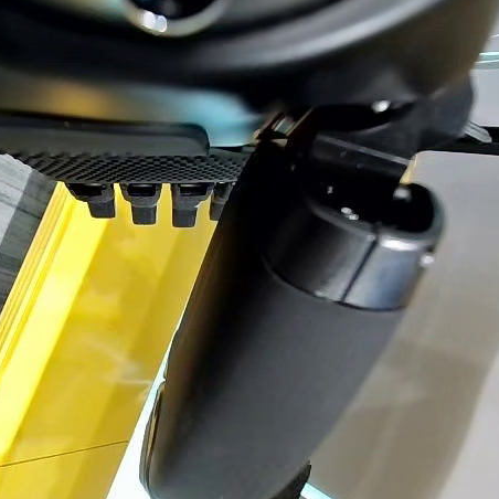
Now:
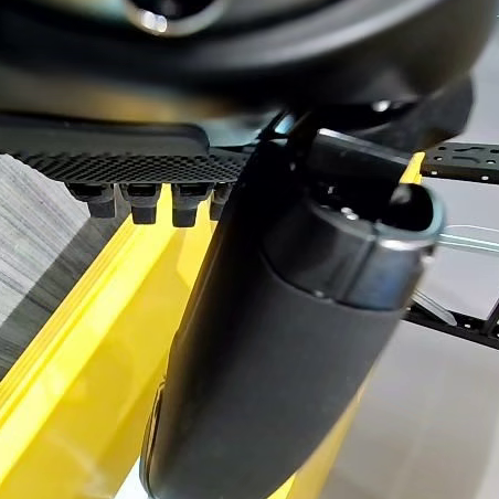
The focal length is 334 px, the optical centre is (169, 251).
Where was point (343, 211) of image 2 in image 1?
on the gripper
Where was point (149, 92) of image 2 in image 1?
on the gripper
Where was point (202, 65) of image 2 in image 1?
on the gripper
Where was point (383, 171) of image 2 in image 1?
on the gripper
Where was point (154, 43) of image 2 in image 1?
on the gripper
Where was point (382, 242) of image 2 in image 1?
on the gripper
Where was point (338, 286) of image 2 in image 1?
on the gripper
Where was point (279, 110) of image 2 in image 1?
on the gripper
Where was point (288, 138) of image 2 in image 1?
on the gripper
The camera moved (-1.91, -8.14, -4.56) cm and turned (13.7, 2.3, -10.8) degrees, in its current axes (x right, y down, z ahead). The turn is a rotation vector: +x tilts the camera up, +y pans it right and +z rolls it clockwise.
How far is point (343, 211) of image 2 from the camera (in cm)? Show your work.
Same point in image 1: it moves with the camera, so can't triangulate
Depth by eye ≈ 5.2 cm
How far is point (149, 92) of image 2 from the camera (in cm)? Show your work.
Same point in image 1: it moves with the camera, so can't triangulate
Depth by eye ≈ 5.2 cm
